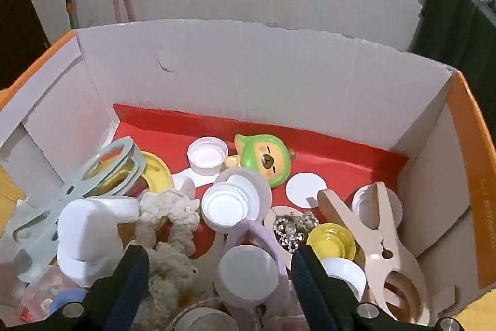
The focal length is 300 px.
Question: Suppose two copies of the cardboard box at (x=329, y=84) slid sideways at the same speed in opposite directions. Which way, left or right, is the one that exits the photo last going?
Answer: Left.

Question: To spot the cardboard box at (x=329, y=84) near the beginning of an edge-to-edge sweep of the photo, should the sweep begin at the right or left edge?
Answer: Right.

